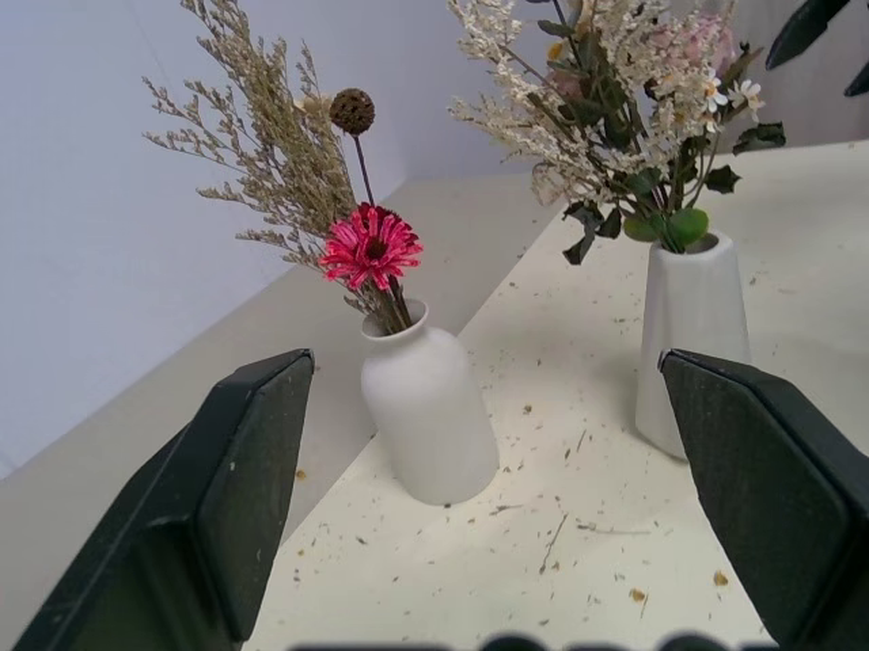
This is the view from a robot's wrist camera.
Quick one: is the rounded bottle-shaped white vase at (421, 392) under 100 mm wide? Yes.
